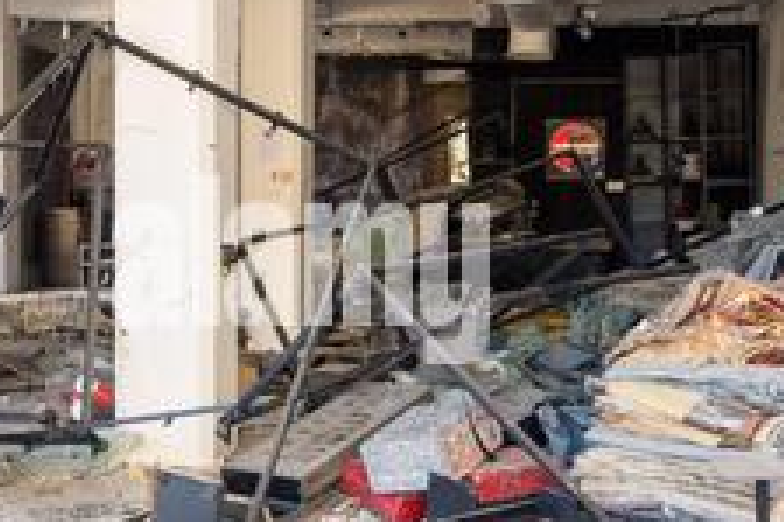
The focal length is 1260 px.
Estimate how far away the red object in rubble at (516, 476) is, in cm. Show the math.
Edges: (474, 497), (542, 467)
Real size ≈ 22.3 cm
Size in the image = √((542 − 474)² + (497 − 467)²) = 74 px
Depth = focal length × real size ÷ size in the image = 1260 × 22.3 ÷ 74 = 379.7 cm
